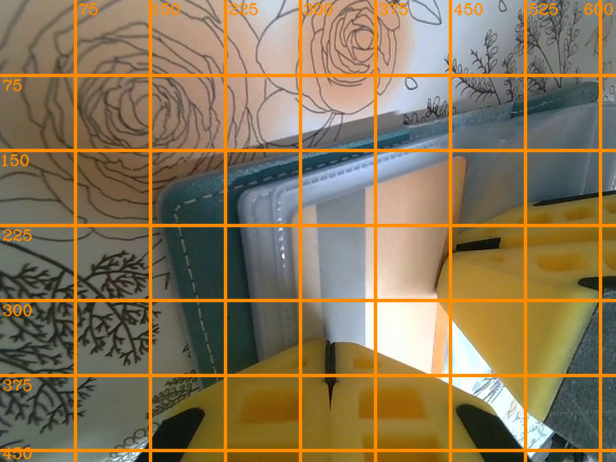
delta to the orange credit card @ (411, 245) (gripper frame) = 22 mm right / 19 mm up / 22 mm forward
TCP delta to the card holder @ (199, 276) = 25 mm left / 28 mm up / 6 mm back
